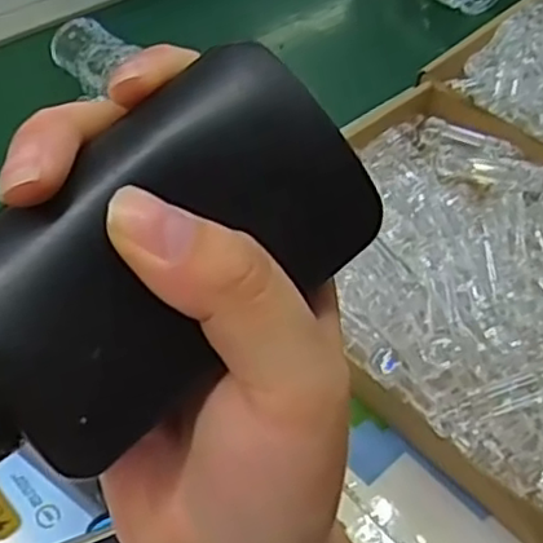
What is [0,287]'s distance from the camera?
0.15m

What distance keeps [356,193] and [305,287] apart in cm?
2.4

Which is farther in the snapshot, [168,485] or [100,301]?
[168,485]

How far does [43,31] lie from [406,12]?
17.98 inches

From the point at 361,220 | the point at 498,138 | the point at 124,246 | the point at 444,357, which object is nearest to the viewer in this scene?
the point at 124,246

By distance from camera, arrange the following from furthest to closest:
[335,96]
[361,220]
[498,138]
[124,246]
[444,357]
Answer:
1. [335,96]
2. [498,138]
3. [444,357]
4. [361,220]
5. [124,246]

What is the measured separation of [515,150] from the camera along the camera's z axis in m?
0.65

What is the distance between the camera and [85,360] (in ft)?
0.51

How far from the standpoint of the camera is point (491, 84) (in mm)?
712

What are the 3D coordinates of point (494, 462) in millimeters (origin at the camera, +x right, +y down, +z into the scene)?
(126, 107, 476)

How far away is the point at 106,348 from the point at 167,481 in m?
0.05

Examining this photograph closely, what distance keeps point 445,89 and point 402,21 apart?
29.9cm

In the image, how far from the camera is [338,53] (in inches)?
38.36

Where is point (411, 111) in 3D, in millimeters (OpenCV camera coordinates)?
(123, -141, 694)

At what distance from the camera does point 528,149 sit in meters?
0.66

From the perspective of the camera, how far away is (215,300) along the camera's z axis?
0.500 feet

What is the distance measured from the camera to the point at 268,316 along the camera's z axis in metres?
0.15

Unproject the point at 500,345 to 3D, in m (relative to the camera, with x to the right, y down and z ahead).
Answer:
(0.144, 0.045, 0.520)

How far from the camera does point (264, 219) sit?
0.537ft

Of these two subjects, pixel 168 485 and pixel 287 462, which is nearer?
pixel 287 462

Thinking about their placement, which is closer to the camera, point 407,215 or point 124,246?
point 124,246

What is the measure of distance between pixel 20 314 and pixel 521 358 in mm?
424

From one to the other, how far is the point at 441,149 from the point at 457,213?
11.2 cm
